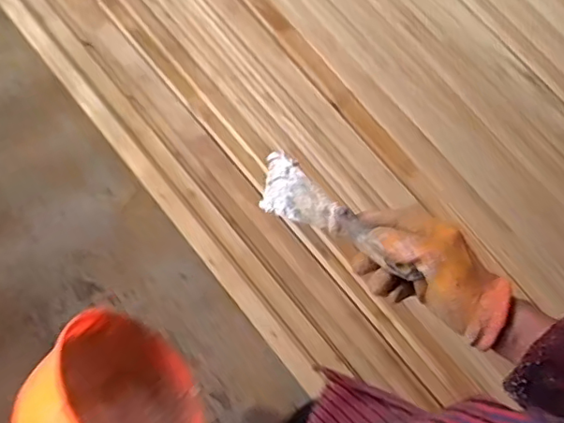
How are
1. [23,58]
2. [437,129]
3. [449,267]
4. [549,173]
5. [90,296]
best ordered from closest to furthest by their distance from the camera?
[449,267]
[549,173]
[437,129]
[90,296]
[23,58]

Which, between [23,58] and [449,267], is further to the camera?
[23,58]

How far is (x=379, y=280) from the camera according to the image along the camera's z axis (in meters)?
0.551

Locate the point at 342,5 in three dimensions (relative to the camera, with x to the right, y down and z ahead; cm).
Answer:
(13.3, -45.3, 123.2)

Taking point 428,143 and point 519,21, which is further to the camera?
point 428,143

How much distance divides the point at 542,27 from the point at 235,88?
81.5cm

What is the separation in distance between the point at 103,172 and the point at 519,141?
3.456 ft

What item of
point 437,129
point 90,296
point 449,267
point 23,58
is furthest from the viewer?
point 23,58

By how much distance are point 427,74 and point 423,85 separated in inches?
1.29

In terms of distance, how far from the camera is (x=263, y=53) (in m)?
1.433

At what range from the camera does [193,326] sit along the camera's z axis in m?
1.427

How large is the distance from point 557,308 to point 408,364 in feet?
1.177

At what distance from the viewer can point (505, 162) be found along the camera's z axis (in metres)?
1.102

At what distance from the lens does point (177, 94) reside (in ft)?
5.041

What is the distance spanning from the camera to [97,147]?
1549mm

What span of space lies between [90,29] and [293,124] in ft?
2.251

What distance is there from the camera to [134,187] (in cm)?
153.8

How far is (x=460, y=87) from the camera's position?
108.2 cm

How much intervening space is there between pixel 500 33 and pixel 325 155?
1.765 feet

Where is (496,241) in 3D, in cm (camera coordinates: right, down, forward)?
(49.0, 7.0, 128.7)

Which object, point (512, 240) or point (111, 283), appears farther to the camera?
point (111, 283)

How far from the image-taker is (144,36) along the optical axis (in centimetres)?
155.7

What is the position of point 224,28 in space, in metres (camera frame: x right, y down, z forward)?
(-0.150, -0.478, 1.467)
